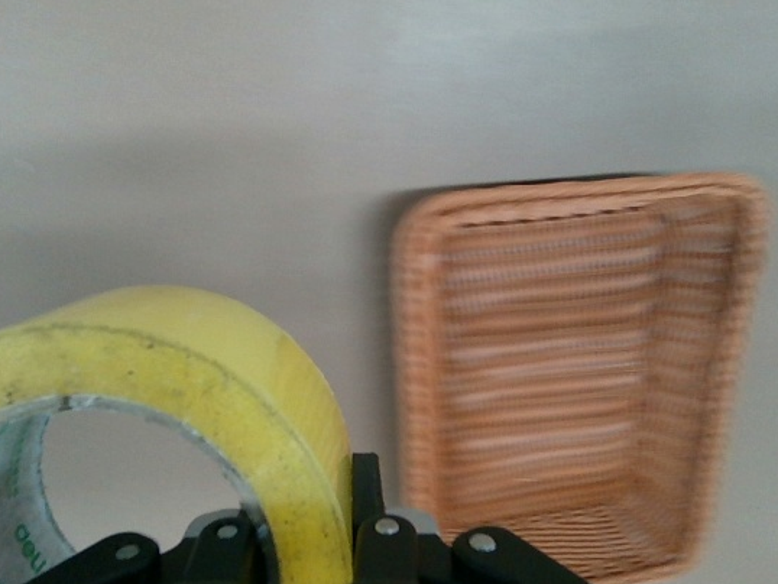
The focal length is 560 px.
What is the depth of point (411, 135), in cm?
38.2
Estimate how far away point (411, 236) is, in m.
0.353
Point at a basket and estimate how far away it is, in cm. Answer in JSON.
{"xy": [573, 312], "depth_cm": 43.6}
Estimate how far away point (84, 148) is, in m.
0.367
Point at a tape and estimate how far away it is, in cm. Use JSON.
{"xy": [190, 360], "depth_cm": 10.8}
